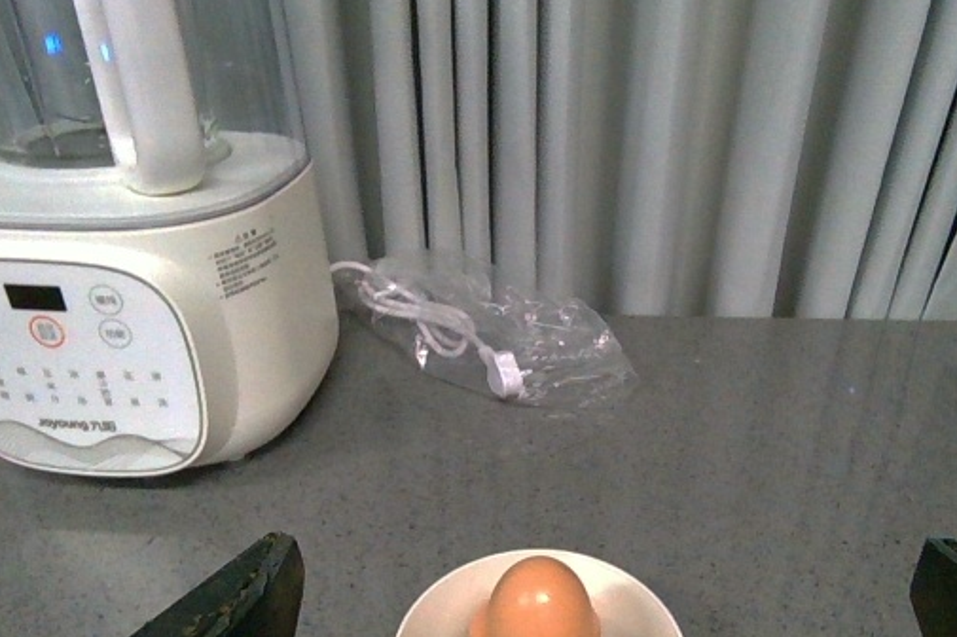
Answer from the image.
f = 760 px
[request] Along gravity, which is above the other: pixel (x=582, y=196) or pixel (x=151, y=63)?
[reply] It's pixel (x=151, y=63).
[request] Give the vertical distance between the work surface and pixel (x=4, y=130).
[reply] Its height is 19.8 centimeters.
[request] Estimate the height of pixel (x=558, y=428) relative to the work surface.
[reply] Its height is 0.0 centimeters.
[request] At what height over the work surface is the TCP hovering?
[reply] The tips are 22.2 centimeters up.
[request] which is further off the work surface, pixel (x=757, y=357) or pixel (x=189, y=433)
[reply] Pixel (x=189, y=433) is higher.
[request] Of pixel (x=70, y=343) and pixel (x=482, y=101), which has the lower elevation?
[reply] Pixel (x=70, y=343) is lower.
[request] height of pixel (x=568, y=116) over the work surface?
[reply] It's 17.3 centimeters up.
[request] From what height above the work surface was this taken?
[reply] It's 29.3 centimeters up.
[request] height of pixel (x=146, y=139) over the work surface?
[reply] Its height is 20.5 centimeters.
